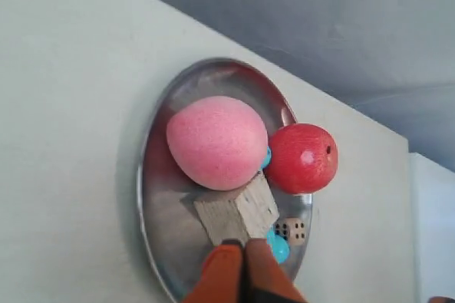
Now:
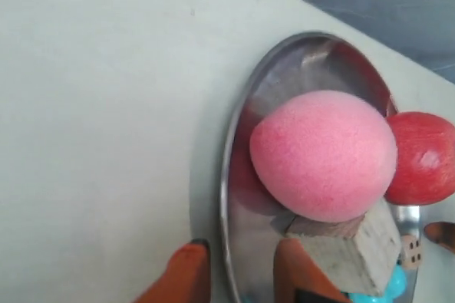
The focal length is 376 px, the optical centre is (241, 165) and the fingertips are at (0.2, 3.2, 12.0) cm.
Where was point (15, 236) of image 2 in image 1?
out of view
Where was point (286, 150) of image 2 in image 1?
[188, 132]
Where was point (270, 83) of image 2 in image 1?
[188, 90]
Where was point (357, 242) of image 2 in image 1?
[237, 203]
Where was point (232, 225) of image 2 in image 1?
[148, 186]
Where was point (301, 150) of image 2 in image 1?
[197, 132]
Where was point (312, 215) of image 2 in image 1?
[207, 184]
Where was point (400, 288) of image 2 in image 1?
[284, 256]
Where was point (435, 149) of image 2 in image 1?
[310, 149]
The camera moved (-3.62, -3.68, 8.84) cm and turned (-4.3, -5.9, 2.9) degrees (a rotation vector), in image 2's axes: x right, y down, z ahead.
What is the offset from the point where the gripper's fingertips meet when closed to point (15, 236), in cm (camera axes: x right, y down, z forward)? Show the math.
Same point in image 1: out of view, so can't triangulate
Estimated depth ≈ 13.9 cm
Right of the camera ≈ -8.2 cm
Down from the camera ≈ 2.6 cm
Offset = (right, down, depth) - fingertips = (-8.2, 2.6, 13.9) - (0.2, 3.2, 12.0) = (-8.4, -0.6, 1.9) cm
Between the fingers? no
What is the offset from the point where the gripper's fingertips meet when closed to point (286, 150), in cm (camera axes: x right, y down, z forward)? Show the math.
Same point in image 1: (188, 132)
Lens distortion: small
Corrected for the turn = (188, 132) rotated by (4.3, 5.9, -2.9) degrees = (224, 106)
Disparity in x = 224 - 286 = -62 px
Pixels from centre = 224 - 241 = -17 px
Depth = (focal length · move right - pixels from centre · move ahead) / disparity = (376 · (-3.62) - (-17) · 8.84) / (-62) = (-1361.12 - (-150.28)) / (-62) = -1210.84 / (-62) = 19.5 cm
Right of the camera = (x - centre x) · depth / focal length = (286 - 241) · 19.5 / 376 = 2.3 cm
Down from the camera = (y - centre y) · depth / focal length = (150 - 165) · 19.5 / 376 = -0.8 cm
Offset = (right, down, depth) - fingertips = (2.3, -0.8, 19.5) - (0.2, 3.2, 12.0) = (2.1, -4.0, 7.5) cm
Between the fingers? no
